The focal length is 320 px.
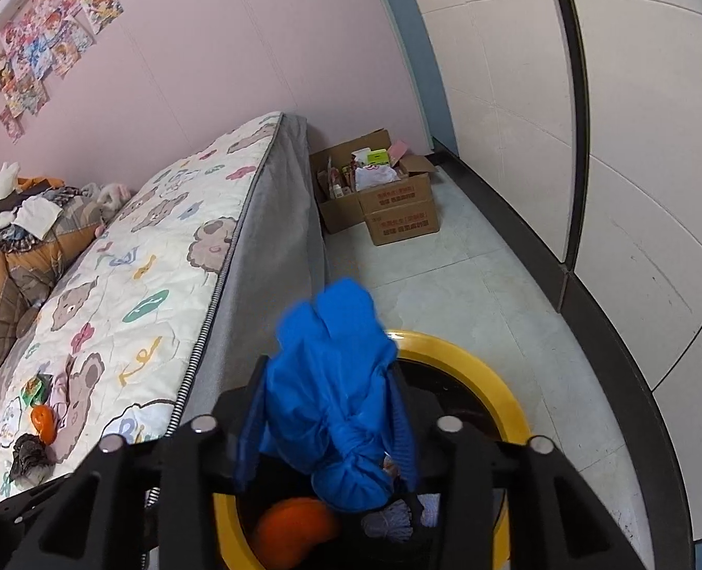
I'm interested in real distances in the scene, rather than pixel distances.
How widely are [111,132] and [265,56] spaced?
0.956m

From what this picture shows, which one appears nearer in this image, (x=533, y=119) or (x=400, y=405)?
(x=400, y=405)

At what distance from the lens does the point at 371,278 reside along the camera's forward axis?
3.875ft

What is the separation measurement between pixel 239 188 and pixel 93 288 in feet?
1.536

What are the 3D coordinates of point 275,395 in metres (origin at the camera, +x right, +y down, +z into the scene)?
(-0.027, 0.040, 0.109)

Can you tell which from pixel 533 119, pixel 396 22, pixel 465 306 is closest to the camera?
pixel 533 119

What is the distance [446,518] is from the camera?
0.164ft

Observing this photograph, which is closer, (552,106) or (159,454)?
(159,454)

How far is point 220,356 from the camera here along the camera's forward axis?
344 mm

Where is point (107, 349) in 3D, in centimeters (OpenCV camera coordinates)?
(-37.4, 10.3, 38.1)

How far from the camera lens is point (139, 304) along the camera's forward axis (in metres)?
0.449

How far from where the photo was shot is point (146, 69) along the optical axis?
1085mm

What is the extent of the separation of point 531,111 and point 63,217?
1818 mm

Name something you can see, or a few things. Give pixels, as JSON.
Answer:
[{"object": "orange scrap", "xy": [43, 423]}, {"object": "green wrapper", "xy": [32, 389]}]

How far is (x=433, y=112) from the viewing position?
1.314 m

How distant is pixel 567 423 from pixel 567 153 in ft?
2.012

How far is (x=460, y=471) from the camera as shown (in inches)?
2.50

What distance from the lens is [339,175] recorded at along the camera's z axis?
4.815ft
